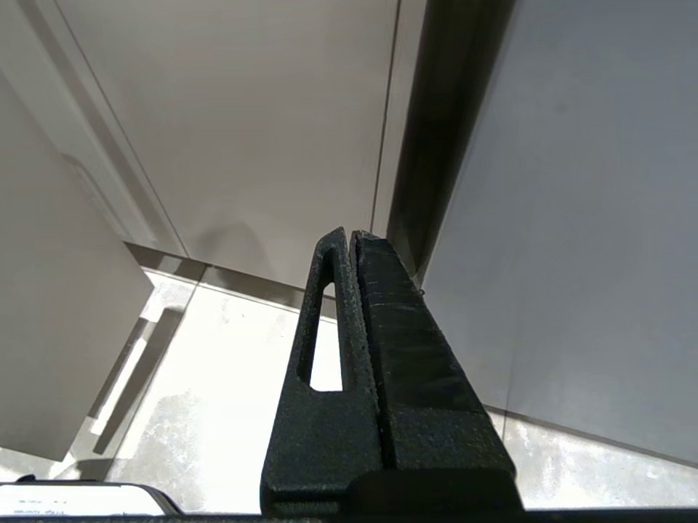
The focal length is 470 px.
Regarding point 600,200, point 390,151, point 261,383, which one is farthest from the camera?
point 261,383

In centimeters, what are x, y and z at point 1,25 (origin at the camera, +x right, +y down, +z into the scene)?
(-34.8, -23.7, 44.6)

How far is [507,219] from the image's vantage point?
0.376 metres

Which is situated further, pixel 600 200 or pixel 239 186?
pixel 239 186

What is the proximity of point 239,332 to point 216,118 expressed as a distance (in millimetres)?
450

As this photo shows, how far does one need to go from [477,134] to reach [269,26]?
0.635 ft

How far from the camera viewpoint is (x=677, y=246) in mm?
349

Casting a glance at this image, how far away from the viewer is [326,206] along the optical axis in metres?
0.568

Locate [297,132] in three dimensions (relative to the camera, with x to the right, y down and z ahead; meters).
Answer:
(-0.053, -0.130, 0.473)

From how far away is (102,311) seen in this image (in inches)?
25.32

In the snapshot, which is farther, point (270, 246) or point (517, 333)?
point (270, 246)

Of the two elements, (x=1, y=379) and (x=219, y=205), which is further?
(x=219, y=205)

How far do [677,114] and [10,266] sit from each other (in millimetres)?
574

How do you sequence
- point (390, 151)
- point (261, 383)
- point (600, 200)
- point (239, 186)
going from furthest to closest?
1. point (261, 383)
2. point (239, 186)
3. point (390, 151)
4. point (600, 200)

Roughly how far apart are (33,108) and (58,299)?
23.7 cm

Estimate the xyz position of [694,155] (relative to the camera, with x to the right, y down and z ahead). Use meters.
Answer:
(0.199, -0.061, 0.285)

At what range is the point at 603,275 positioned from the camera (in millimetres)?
401

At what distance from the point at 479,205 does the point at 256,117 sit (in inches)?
9.46

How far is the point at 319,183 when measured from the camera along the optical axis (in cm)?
53.3

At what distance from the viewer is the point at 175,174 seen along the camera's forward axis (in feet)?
1.950

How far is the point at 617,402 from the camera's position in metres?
0.621

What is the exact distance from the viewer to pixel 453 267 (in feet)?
1.498

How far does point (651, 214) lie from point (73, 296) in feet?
2.008
